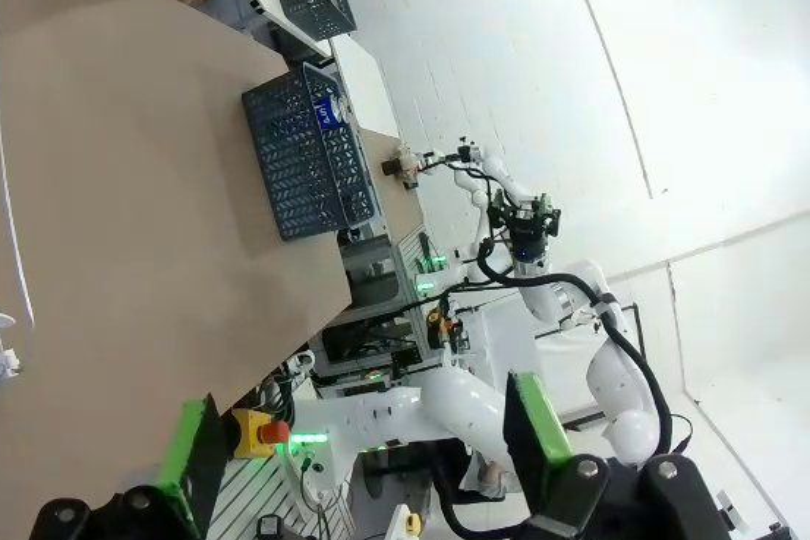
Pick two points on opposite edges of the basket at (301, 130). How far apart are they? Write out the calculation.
Real size ≈ 27.3 cm
Edge pixels: (286, 74), (330, 231)
Size in pixels = √((330 − 286)² + (231 − 74)²) = 163 px
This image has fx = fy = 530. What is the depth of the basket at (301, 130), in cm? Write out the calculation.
Depth = focal length × real size ÷ size in pixels = 530 × 27.3 ÷ 163 = 88.8 cm
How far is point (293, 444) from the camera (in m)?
0.969
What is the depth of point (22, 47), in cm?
41.9
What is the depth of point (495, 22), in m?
4.207
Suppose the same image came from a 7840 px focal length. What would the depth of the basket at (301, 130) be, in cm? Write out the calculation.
Depth = focal length × real size ÷ size in pixels = 7840 × 27.3 ÷ 163 = 1313.1 cm
